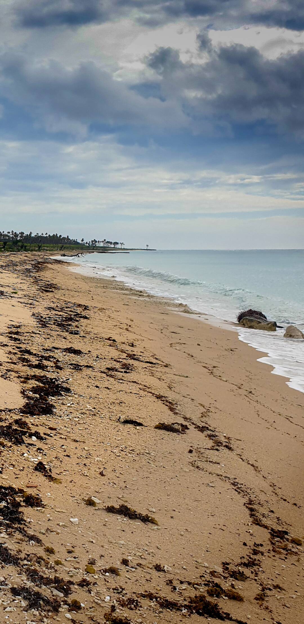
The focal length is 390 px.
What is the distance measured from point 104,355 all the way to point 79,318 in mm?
3940

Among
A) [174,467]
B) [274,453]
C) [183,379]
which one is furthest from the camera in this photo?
[183,379]

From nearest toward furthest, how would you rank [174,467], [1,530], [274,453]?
[1,530] < [174,467] < [274,453]

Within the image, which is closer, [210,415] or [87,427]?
[87,427]

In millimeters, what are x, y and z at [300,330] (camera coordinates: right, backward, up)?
(6387, -16812, -795)

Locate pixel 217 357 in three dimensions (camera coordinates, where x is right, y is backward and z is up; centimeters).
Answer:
(170, -1012, -119)

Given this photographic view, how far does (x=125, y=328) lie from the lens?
11.5 metres

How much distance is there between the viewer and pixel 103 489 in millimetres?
3576

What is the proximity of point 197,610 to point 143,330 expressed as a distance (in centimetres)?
940

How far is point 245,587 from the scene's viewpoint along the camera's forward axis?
286 centimetres

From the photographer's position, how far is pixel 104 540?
294 centimetres

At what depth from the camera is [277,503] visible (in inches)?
159

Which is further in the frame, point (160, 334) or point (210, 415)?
point (160, 334)

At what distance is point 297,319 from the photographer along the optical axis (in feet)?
66.4

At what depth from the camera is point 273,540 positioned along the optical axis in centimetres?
348

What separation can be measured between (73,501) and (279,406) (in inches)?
188

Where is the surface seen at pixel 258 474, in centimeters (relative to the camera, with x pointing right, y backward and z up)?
(124, -455, -190)

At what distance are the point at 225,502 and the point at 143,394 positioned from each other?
255cm

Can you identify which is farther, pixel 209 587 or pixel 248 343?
pixel 248 343

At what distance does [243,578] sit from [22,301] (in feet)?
34.6

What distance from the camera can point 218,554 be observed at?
3162 mm

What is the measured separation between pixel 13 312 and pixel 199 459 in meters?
6.74

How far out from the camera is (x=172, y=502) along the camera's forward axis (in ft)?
11.9
